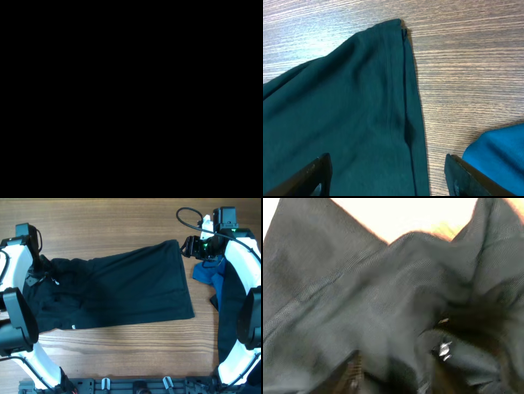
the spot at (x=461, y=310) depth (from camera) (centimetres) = 12.5
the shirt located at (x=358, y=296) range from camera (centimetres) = 12.8
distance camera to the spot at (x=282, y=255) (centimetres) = 12.2
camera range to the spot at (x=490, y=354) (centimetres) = 12.3
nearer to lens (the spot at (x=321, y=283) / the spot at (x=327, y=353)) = spot at (x=321, y=283)
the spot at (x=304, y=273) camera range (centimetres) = 12.3
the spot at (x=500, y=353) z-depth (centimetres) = 12.3
